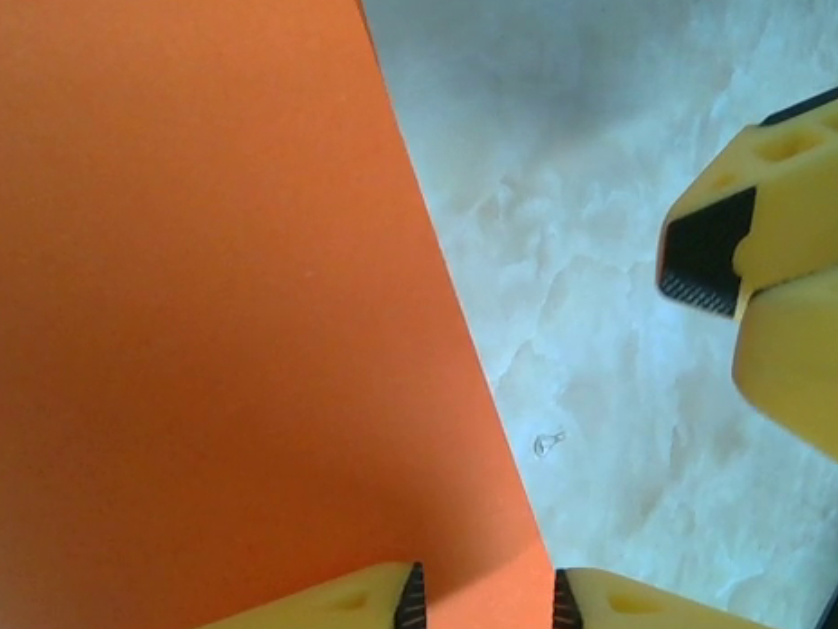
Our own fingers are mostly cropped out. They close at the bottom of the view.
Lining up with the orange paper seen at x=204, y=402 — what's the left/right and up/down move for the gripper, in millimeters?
Approximately 33 millimetres left and 30 millimetres up.

